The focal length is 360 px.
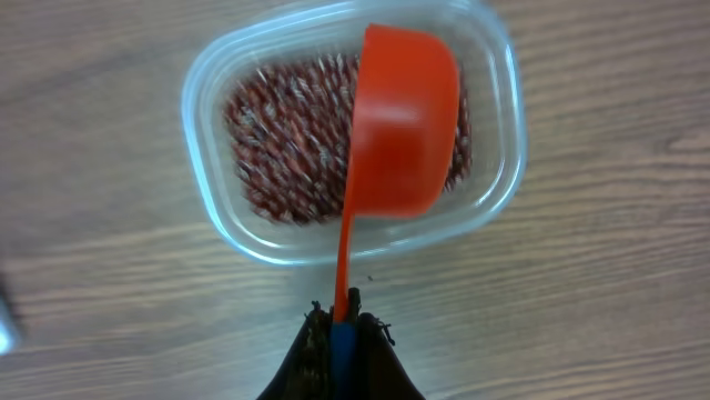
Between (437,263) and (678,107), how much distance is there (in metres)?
0.197

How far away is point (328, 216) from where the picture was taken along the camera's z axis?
8.34 inches

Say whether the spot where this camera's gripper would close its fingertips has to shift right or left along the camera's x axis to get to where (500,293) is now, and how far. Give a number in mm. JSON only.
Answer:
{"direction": "right", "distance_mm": 111}

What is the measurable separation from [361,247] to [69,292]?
0.210 m

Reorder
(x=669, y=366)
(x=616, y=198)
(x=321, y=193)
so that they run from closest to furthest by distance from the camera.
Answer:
(x=321, y=193) → (x=616, y=198) → (x=669, y=366)

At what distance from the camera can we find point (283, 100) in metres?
0.198

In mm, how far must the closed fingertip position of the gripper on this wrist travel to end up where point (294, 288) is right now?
172

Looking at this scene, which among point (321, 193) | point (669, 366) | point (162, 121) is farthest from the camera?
point (669, 366)

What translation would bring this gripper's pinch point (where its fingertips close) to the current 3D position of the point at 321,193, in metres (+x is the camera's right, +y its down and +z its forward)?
(-0.017, -0.037, 0.112)

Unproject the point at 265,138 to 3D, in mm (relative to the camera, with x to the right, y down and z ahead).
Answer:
(-48, -33, 199)

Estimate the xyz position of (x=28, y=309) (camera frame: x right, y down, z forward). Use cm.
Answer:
(-23.1, 7.9, 25.4)

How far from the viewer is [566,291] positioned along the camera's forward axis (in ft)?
0.878

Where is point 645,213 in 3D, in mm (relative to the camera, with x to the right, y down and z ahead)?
(213, 11, 259)

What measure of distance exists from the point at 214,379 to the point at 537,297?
0.251 m

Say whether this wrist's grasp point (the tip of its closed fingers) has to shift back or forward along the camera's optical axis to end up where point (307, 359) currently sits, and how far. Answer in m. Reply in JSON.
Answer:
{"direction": "back", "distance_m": 0.029}

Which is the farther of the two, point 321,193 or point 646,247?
point 646,247

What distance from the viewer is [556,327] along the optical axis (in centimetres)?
27.3

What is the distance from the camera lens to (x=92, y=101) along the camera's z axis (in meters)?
0.231

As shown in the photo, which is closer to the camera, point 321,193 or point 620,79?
point 321,193

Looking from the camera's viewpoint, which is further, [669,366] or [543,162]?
[669,366]

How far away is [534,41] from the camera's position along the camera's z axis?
23.4 centimetres

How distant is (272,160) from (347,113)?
4.9 cm

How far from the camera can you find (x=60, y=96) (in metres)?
0.229

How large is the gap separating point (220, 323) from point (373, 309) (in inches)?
4.43

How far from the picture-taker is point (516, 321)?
0.888ft

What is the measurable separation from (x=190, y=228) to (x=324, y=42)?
0.154 m

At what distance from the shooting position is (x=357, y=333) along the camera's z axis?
7.9cm
